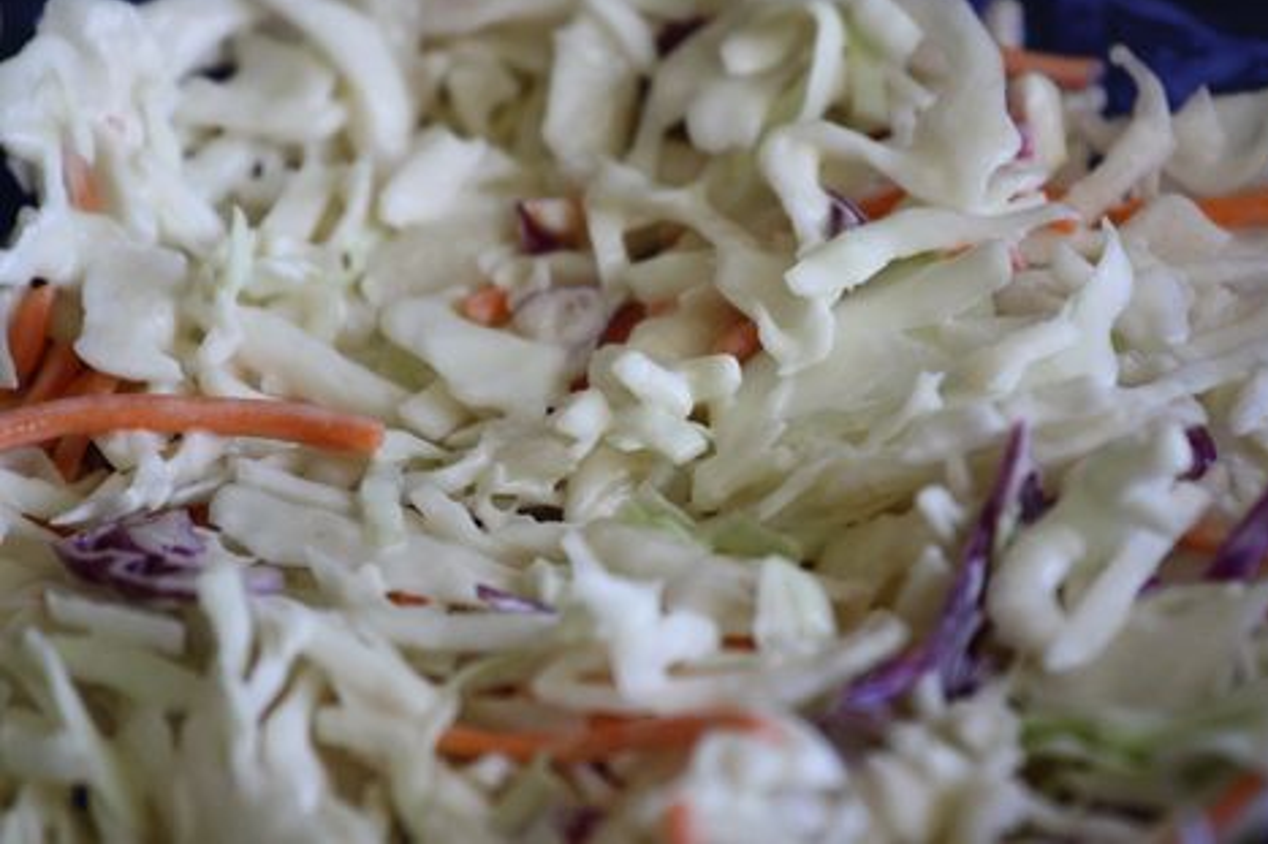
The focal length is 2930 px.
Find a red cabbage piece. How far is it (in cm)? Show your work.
Position in the image: (951, 609)
Endpoints: (881, 715), (1022, 424)
Size in the image = sqrt((1022 - 881)^2 + (715 - 424)^2) = 323 px
Physical size: about 3.4 cm
Depth = focal length * physical size / size in the image = 2930 * 3.4 / 323 = 30.8 cm
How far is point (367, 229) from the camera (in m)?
0.394
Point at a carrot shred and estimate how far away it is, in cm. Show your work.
Position in the image: (593, 739)
Endpoints: (438, 750), (764, 725)
Size in the image = sqrt((764 - 438)^2 + (750 - 725)^2) = 327 px
Physical size: about 3.3 cm
Depth = focal length * physical size / size in the image = 2930 * 3.3 / 327 = 29.6 cm
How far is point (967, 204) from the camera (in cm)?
35.6
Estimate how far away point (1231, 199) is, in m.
0.378
